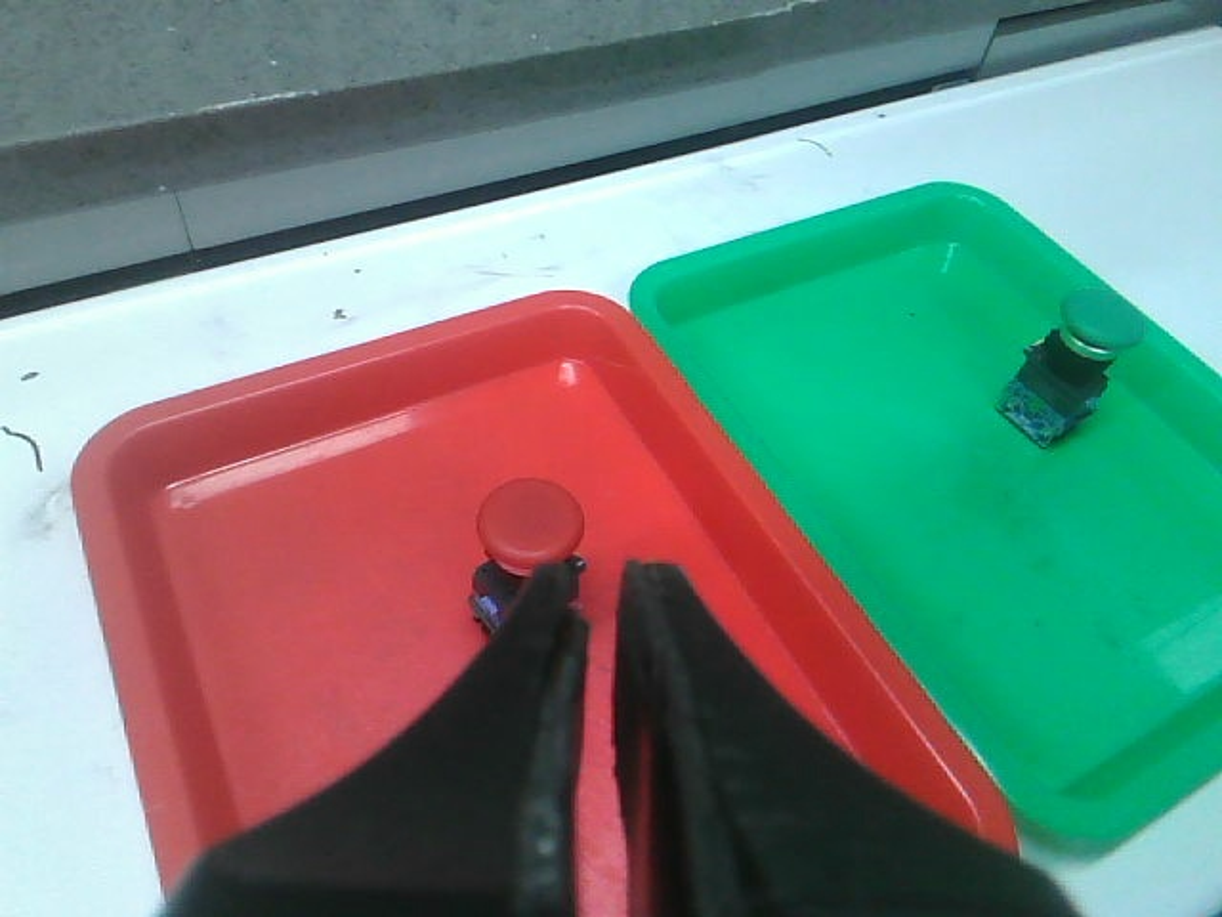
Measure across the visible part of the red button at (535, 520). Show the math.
Real size ≈ 3.7 cm
Endpoints: (482, 542), (577, 504)
Apparent size = √((577 − 482)² + (542 − 504)²) = 102 px
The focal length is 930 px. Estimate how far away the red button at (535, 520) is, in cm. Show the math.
Depth = focal length × real size / apparent size = 930 × 3.7 / 102 = 33.7 cm
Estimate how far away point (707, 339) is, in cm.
51.3
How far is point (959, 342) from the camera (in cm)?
53.1
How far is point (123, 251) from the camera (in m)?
0.488
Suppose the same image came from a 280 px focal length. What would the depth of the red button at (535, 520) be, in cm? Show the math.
Depth = focal length × real size / apparent size = 280 × 3.7 / 102 = 10.2 cm
